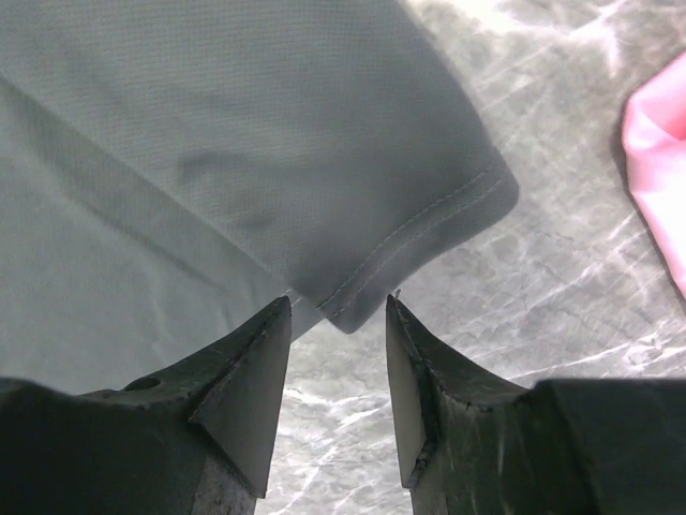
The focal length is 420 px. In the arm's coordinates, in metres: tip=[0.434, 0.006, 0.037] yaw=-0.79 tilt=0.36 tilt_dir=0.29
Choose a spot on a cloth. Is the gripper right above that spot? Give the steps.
Cloth: pixel (656, 109)
Where the gripper would land: (329, 274)
Gap right in the picture ~ 0.118 m
Gap up in the picture ~ 0.059 m
Picture right, in the arm's axes = (cos(yaw), sin(yaw)) = (cos(-0.79), sin(-0.79)) = (0.704, -0.710)
Picture up, in the arm's axes = (-sin(yaw), cos(yaw)) = (0.710, 0.704)
Move = gap right * picture right + gap up * picture up = 0.118 * (0.704, -0.710) + 0.059 * (0.710, 0.704) = (0.125, -0.042) m
New position = tip + move = (0.434, 0.006) + (0.125, -0.042) = (0.559, -0.036) m
Distance to move = sqrt(0.125**2 + (-0.042)**2) = 0.132 m
Lined up (within 0.02 m)? 0.132 >= 0.02, so no
